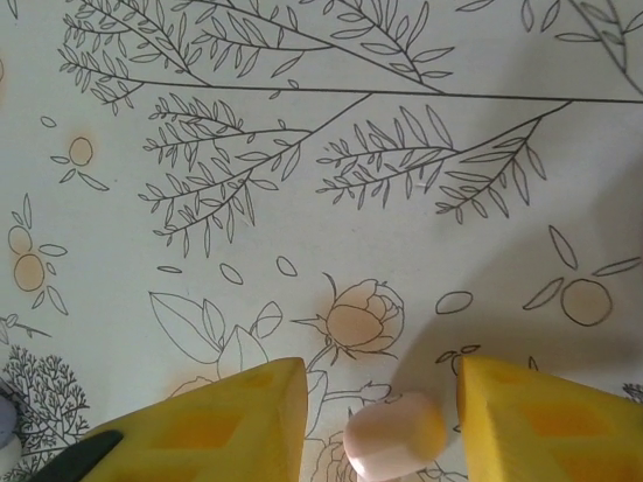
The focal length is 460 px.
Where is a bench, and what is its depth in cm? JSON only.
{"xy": [349, 159], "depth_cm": 10.1}
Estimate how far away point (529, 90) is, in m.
0.09
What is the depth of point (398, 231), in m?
0.10
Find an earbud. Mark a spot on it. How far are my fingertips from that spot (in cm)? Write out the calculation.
Where the fingertips would meet: at (382, 378), depth ≈ 9.3 cm
Earbud: at (395, 435), depth ≈ 8.9 cm
Forward = object depth − fingertip depth = 8.9 − 9.3 = -0.4 cm
Right of the fingertips ≈ 0.2 cm
Down from the fingertips ≈ 1.0 cm
Straight-line distance = √(forward² + right² + down²) = √((-0.4)² + 0.2² + 1.0²) = 1.1 cm
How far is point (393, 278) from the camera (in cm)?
10.0
